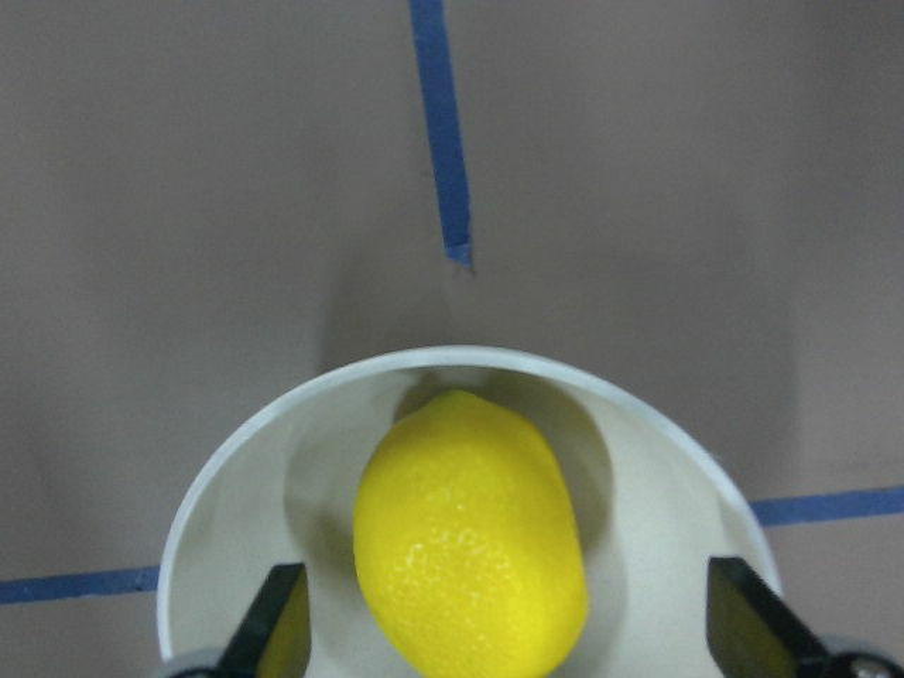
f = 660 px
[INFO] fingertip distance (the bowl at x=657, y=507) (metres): 0.067
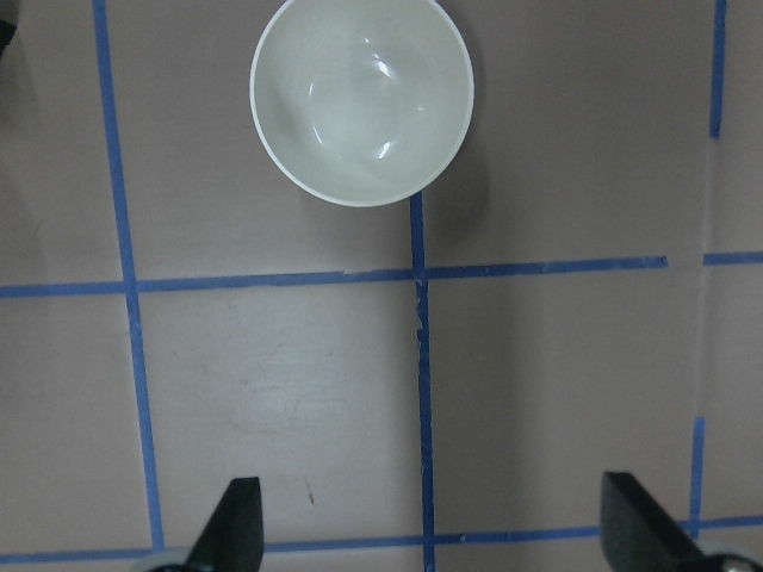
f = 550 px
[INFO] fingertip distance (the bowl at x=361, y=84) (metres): 0.347
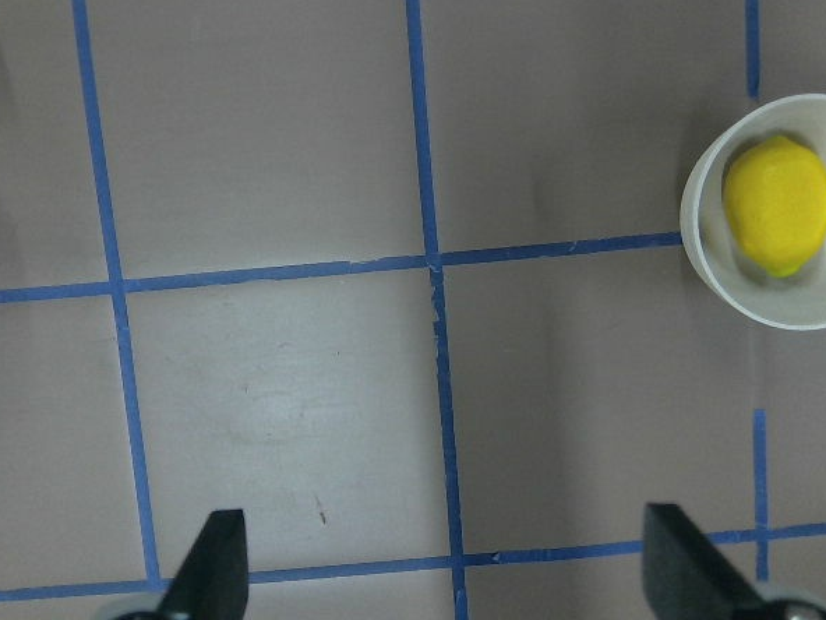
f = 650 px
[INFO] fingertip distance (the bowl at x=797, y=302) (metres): 0.403
